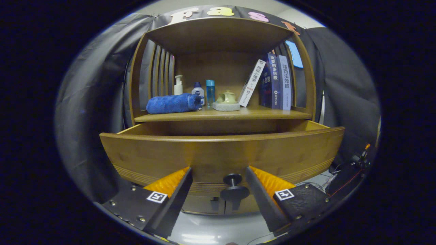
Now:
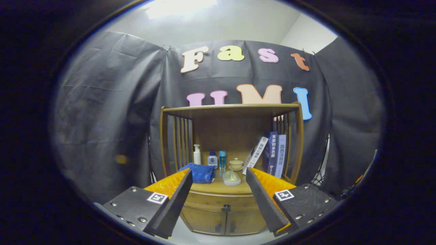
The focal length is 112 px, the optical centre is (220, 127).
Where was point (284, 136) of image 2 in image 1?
[284, 57]
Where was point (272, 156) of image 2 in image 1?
[275, 78]
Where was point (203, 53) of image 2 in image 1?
[193, 12]
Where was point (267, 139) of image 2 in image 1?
[264, 62]
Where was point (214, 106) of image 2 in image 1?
[204, 18]
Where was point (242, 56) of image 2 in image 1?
[232, 13]
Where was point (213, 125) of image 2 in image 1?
[198, 60]
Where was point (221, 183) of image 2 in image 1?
[212, 111]
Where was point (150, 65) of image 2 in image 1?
[137, 26]
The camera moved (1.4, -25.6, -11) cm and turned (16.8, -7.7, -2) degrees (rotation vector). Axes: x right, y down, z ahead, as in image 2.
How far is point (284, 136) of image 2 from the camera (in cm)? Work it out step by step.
In image 1: (284, 57)
Lens distortion: too large to triangulate
Estimated depth ≈ 44.2 cm
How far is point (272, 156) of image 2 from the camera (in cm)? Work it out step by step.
In image 1: (275, 78)
Lens distortion: too large to triangulate
Estimated depth ≈ 47.7 cm
